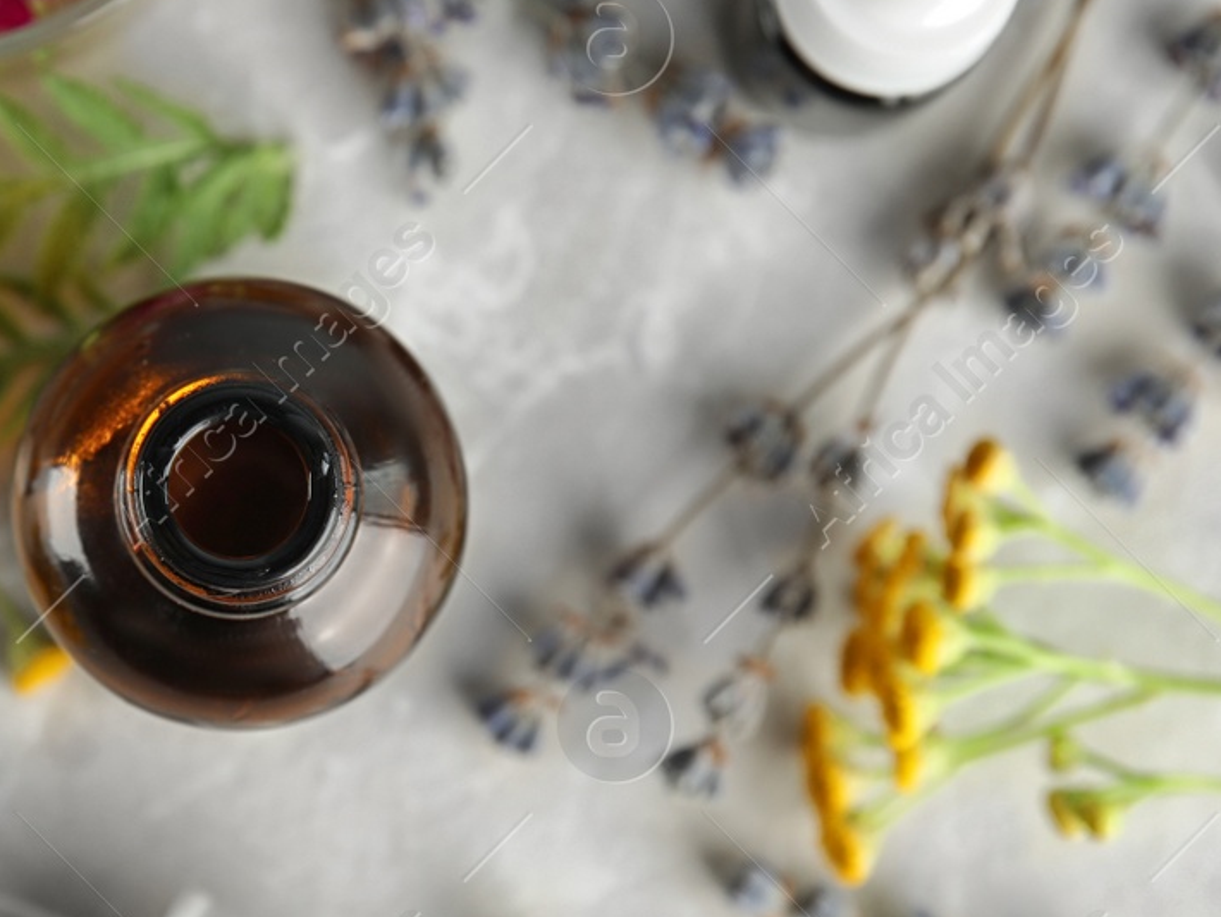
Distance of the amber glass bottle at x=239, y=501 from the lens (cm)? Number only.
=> 16.8
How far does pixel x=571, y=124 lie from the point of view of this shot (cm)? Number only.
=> 22.3
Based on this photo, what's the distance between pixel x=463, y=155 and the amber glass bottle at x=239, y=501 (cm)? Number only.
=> 6.5
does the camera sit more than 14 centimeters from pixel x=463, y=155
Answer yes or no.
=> yes
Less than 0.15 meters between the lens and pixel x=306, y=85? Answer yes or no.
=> no
